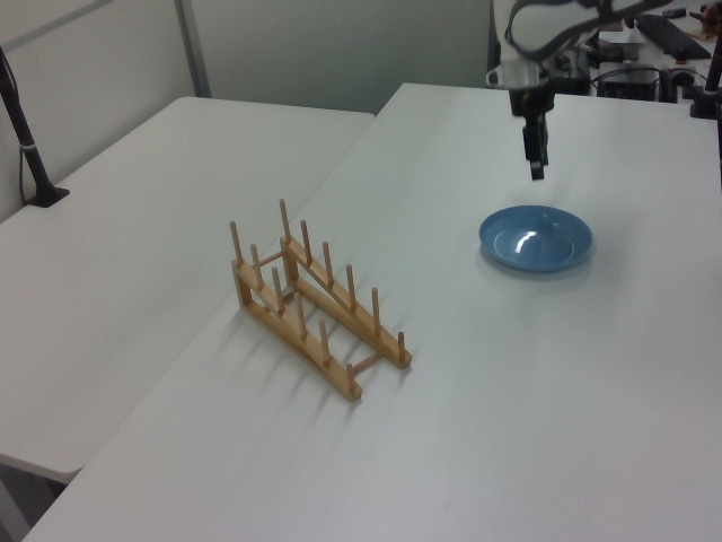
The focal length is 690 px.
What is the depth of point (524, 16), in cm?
104.7
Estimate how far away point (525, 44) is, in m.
1.064
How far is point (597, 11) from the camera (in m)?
0.991
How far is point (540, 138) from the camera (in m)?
1.239
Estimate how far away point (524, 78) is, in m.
1.187
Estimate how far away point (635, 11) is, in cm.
96.7
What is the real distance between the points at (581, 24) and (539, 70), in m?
0.173
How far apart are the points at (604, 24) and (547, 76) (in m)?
0.198
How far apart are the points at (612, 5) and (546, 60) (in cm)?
20.9
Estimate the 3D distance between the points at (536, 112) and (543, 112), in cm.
1.3
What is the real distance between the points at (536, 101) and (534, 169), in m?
0.120
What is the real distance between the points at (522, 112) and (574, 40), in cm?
16.6
